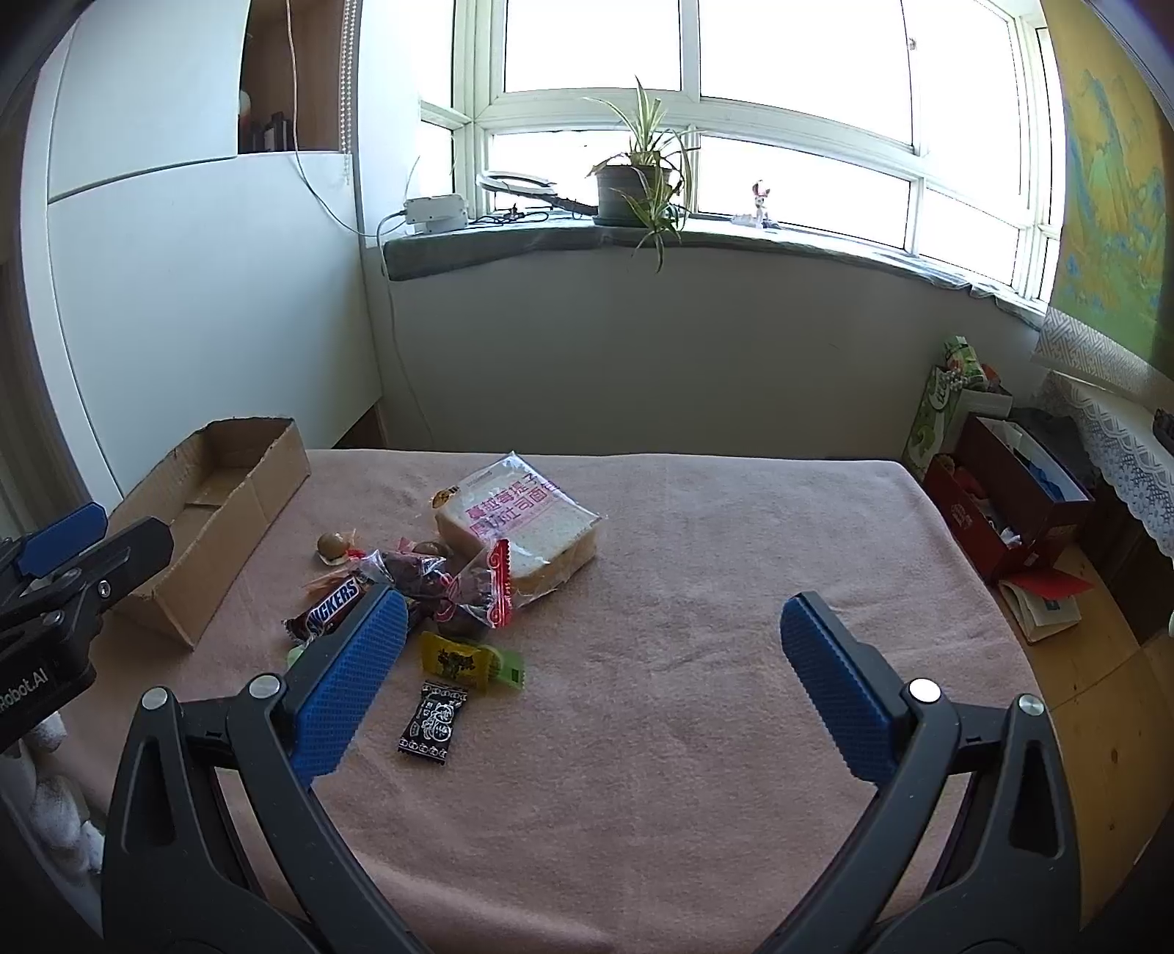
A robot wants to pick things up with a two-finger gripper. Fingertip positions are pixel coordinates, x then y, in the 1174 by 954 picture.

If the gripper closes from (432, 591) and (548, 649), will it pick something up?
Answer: Yes

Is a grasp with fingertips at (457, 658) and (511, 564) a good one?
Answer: Yes

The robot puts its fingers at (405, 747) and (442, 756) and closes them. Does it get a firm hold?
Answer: No

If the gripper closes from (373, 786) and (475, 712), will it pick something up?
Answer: No

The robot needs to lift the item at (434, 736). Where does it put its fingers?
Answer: [[394, 719], [470, 741]]

